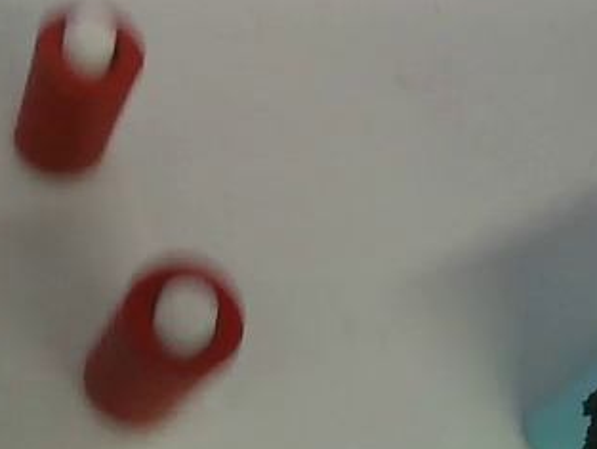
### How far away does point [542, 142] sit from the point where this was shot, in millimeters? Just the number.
352

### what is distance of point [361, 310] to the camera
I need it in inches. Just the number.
10.7

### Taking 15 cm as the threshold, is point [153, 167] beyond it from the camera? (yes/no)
yes

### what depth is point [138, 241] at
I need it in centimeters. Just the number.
23.3

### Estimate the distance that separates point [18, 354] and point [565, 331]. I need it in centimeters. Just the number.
20.9

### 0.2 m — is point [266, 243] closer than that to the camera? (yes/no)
no

